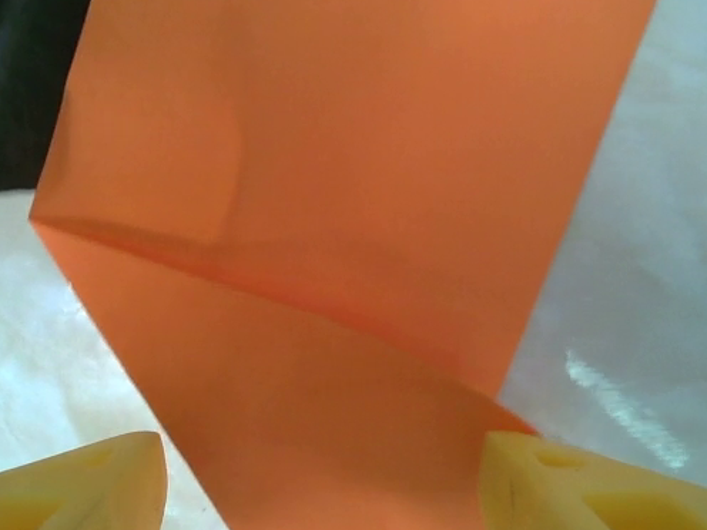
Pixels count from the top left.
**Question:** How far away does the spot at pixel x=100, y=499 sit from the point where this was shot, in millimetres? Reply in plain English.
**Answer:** Measured from the camera, the spot at pixel x=100, y=499 is 69 mm away.

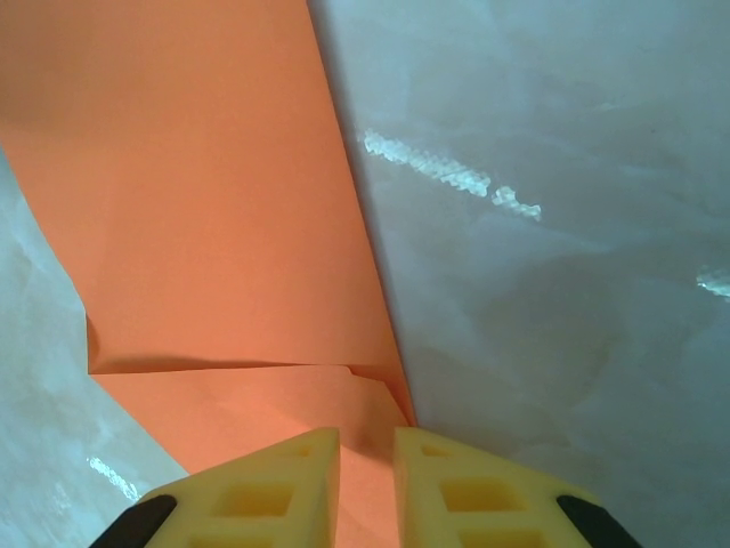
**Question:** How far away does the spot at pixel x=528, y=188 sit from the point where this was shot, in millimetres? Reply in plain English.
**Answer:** Measured from the camera, the spot at pixel x=528, y=188 is 75 mm away.

